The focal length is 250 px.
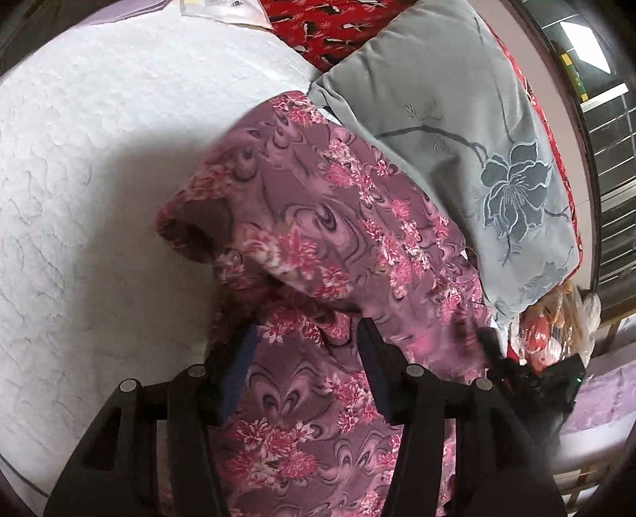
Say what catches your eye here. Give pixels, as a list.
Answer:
- embroidered flower (514, 187)
- white quilted bed cover (87, 167)
- purple floral garment (318, 247)

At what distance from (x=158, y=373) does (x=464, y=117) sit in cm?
35.1

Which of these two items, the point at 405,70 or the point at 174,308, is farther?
the point at 405,70

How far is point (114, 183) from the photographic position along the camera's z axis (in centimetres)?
10.3

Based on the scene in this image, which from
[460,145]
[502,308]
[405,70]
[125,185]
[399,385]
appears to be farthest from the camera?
[502,308]

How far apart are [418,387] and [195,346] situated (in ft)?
0.338

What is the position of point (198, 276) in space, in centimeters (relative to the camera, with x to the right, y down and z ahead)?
(-5.7, 0.8, 12.2)

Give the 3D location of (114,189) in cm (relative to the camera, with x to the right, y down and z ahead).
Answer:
(-10.8, -4.0, 10.2)

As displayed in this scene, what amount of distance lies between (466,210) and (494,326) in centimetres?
32.8

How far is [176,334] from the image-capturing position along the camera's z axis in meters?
0.106

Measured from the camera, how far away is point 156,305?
0.104 meters

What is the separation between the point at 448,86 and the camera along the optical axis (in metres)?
0.185

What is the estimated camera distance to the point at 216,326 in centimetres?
11.6

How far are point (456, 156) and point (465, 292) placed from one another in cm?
18.2

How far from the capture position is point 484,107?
0.190 meters

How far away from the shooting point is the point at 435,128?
221 millimetres

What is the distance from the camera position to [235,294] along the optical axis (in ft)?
0.391

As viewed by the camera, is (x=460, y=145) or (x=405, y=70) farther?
(x=460, y=145)
